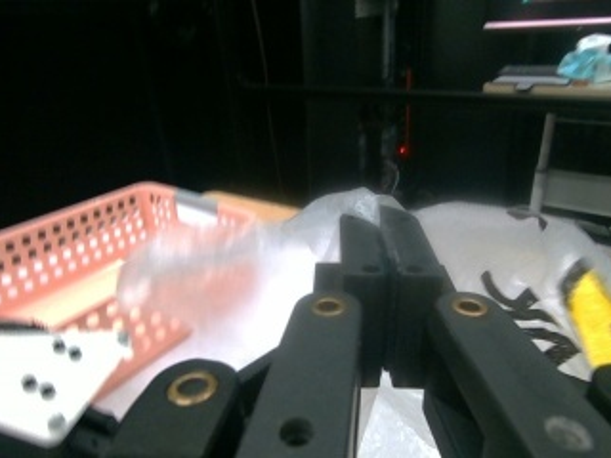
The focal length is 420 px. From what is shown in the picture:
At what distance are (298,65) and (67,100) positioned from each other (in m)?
0.657

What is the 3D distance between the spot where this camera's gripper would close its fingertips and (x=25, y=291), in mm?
479

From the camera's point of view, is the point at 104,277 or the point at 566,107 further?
the point at 566,107

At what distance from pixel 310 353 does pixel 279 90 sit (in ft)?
4.249

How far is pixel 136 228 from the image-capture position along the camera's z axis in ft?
1.802

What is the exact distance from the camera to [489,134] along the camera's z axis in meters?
1.736

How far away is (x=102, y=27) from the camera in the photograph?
3.865 ft

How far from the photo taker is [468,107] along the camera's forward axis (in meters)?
0.955

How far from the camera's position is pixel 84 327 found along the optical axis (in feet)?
1.024

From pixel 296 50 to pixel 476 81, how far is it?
922 millimetres

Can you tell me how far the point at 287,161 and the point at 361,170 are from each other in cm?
55.9

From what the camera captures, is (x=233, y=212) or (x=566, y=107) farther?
(x=566, y=107)

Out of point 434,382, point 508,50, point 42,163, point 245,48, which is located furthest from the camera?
point 508,50

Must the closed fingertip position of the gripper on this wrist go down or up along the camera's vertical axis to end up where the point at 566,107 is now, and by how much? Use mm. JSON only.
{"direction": "up", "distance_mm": 278}

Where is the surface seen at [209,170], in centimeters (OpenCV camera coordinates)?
(-33.7, -20.7, 150.9)

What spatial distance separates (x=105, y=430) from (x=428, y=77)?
201.7 centimetres

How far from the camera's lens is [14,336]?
18.3 cm

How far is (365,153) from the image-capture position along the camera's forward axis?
1.999m

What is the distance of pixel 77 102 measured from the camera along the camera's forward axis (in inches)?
45.33

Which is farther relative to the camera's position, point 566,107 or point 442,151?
point 442,151

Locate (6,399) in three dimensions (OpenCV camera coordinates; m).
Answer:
(-0.115, 0.066, 0.170)

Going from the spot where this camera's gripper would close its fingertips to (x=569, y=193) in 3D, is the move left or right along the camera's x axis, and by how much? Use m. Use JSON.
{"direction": "right", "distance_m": 0.984}

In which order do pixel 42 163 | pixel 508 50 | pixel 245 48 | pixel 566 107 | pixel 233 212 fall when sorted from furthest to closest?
pixel 508 50 → pixel 245 48 → pixel 42 163 → pixel 566 107 → pixel 233 212

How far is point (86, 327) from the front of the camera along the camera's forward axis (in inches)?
12.32

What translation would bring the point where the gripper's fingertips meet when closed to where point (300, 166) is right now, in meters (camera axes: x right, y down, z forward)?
(-0.032, -0.227, 1.371)

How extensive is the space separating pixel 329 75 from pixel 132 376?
128.4 centimetres

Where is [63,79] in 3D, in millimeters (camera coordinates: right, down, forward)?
(-614, -384, 1112)
